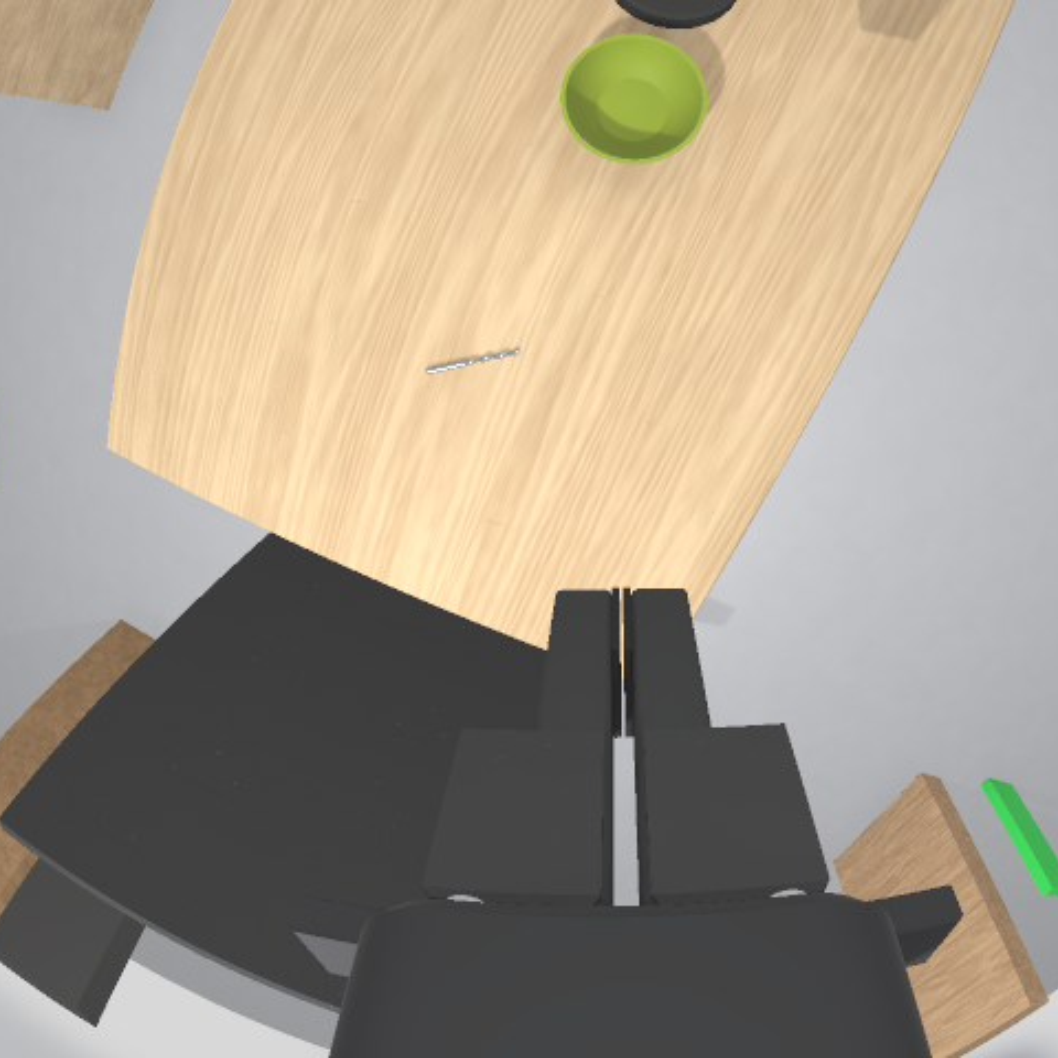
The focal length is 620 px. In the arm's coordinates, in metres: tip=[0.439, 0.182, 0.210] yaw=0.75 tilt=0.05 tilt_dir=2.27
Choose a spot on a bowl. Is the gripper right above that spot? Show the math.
Bowl: pixel (633, 98)
Spot straight below the gripper: (616, 387)
Offset right in the picture: about 0.013 m
Offset up in the picture: about 0.193 m
Picture right, in the arm's axes = (cos(yaw), sin(yaw)) = (cos(0.75), sin(0.75)) = (0.732, 0.682)
Picture up, in the arm's axes = (-sin(yaw), cos(yaw)) = (-0.682, 0.732)
Move = offset right * picture right + offset up * picture up = 0.013 * (0.732, 0.682) + 0.193 * (-0.682, 0.732) = (-0.122, 0.150) m
Target = tip + move = (0.439, 0.182) + (-0.122, 0.150) = (0.317, 0.332) m
Distance to move = sqrt((-0.122)^2 + 0.150^2) = 0.193 m
Lined up (within 0.02 m)? 0.193 >= 0.02, so no
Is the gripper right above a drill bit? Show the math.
Drill bit: pixel (468, 362)
Spot straight below the gripper: (616, 387)
Offset right in the picture: about -0.098 m
Offset up in the picture: about 0.021 m
Picture right, in the arm's axes = (cos(yaw), sin(yaw)) = (cos(0.75), sin(0.75)) = (0.732, 0.682)
Picture up, in the arm's axes = (-sin(yaw), cos(yaw)) = (-0.682, 0.732)
Move = offset right * picture right + offset up * picture up = -0.098 * (0.732, 0.682) + 0.021 * (-0.682, 0.732) = (-0.086, -0.051) m
Target = tip + move = (0.439, 0.182) + (-0.086, -0.051) = (0.353, 0.131) m
Distance to move = sqrt((-0.086)^2 + (-0.051)^2) = 0.100 m
Lined up (within 0.02 m)? 0.100 >= 0.02, so no
